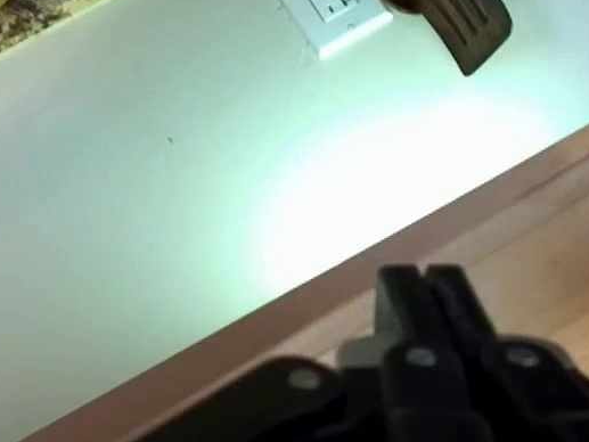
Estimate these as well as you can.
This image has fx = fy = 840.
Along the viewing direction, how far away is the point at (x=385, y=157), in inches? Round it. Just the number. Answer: 26
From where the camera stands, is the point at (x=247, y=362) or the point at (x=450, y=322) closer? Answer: point at (x=450, y=322)
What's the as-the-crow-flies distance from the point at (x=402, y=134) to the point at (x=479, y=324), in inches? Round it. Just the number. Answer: 21
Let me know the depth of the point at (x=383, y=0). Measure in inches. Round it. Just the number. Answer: 27
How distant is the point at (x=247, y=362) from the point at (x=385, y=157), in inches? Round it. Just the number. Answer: 15
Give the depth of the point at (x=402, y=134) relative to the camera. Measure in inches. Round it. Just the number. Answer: 26
